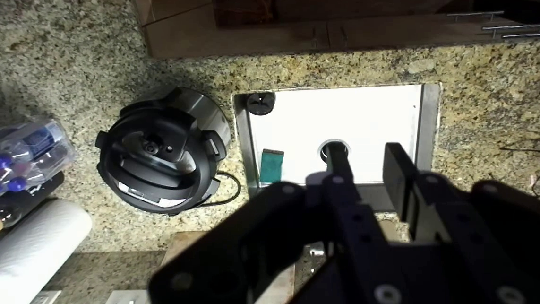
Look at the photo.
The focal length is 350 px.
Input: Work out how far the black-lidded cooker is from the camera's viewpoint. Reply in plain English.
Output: Looking through the camera, the black-lidded cooker is about 66 cm away.
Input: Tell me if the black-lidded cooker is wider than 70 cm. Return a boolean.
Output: False
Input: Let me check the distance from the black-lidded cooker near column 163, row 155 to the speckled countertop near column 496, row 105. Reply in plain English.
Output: The vector from the black-lidded cooker to the speckled countertop has a length of 78 cm.
